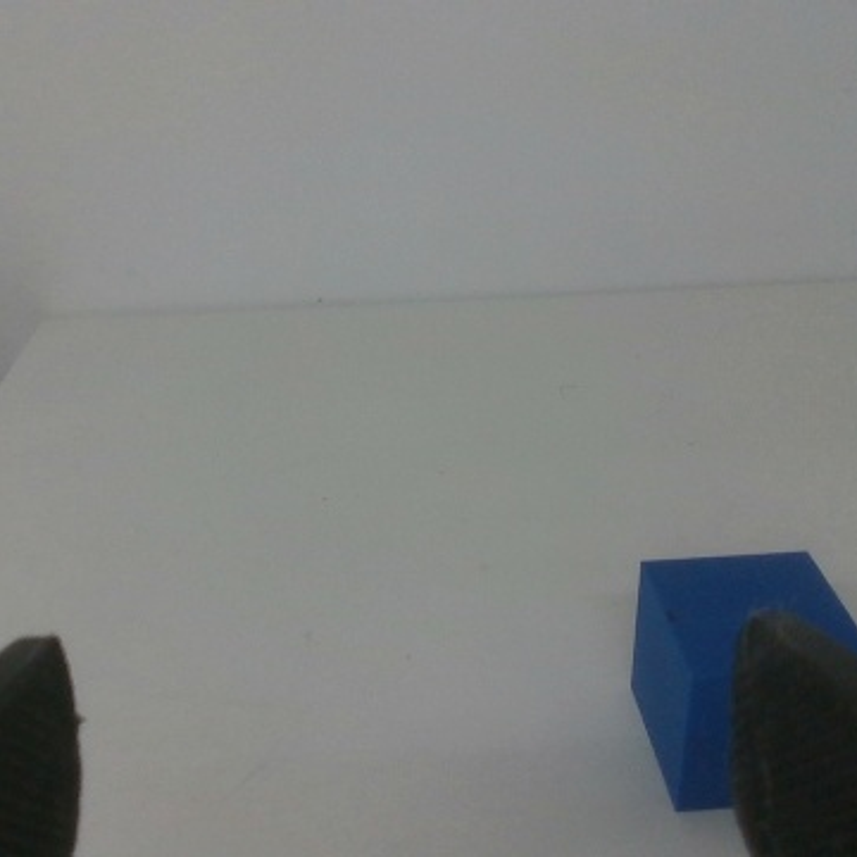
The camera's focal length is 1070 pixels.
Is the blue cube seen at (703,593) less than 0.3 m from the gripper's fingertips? yes
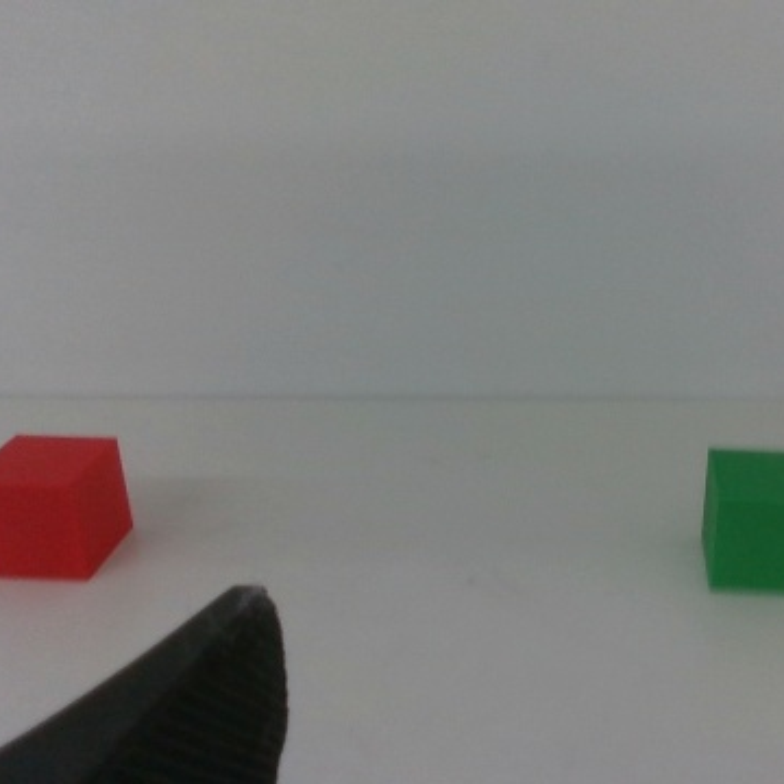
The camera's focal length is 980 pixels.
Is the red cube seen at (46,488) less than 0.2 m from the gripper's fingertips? no
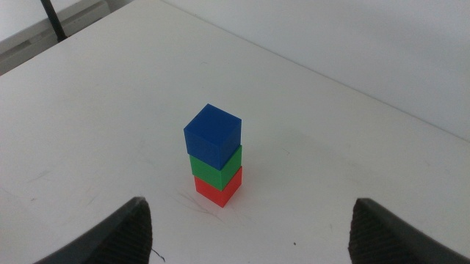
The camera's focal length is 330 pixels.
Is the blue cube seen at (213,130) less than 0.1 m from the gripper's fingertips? no
